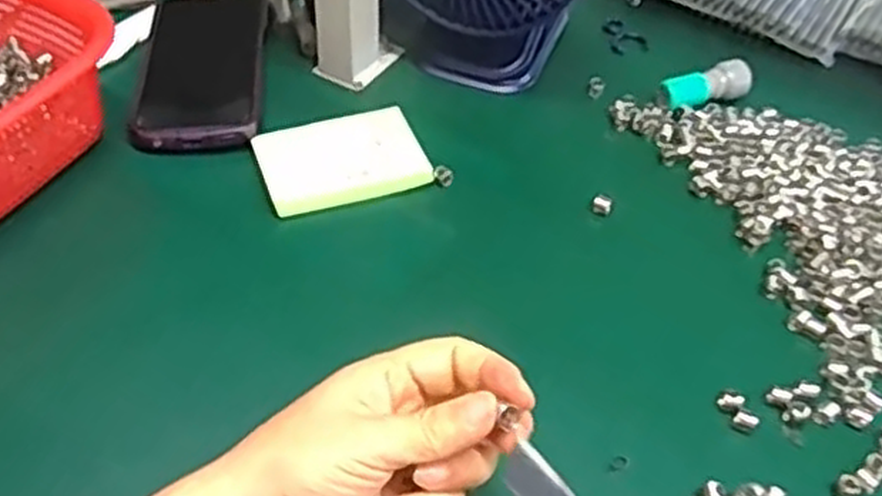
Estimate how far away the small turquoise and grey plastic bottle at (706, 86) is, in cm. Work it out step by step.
Edge pixels: (665, 101), (752, 73)
Physical span ≈ 6.1 cm
Span in the image = √((752 − 665)² + (101 − 73)²) = 91 px
Focal length ≈ 880 px
Distance from the camera = focal length × physical span ÷ span in the image = 880 × 6.1 ÷ 91 = 59.0 cm
